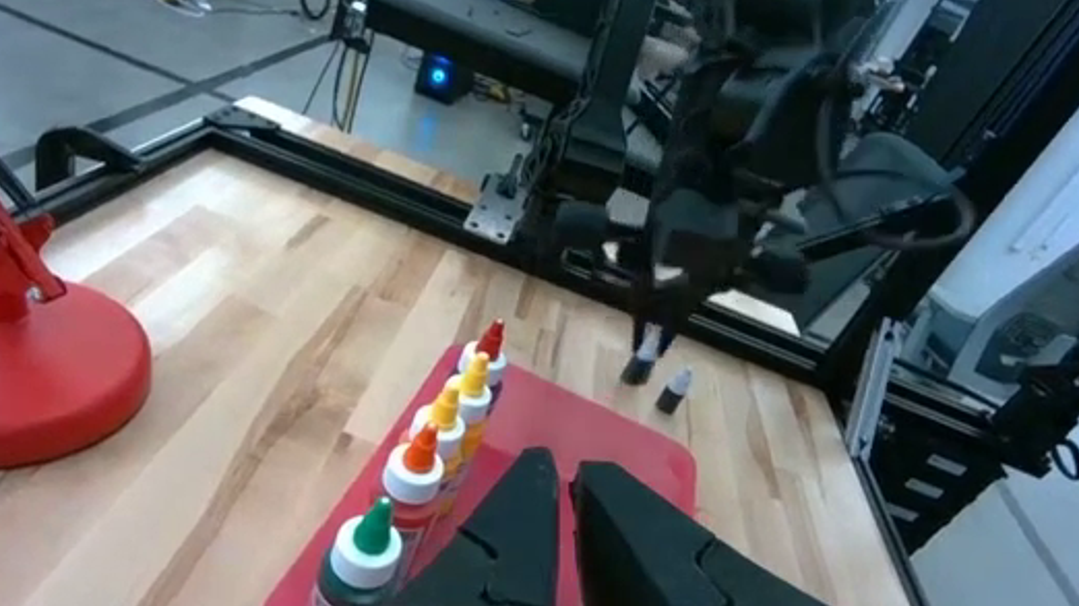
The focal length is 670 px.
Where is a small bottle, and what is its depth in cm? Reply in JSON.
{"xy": [356, 576], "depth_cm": 26.6}
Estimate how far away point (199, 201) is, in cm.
61.4
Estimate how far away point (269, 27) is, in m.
4.026
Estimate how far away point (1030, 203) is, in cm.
336.4
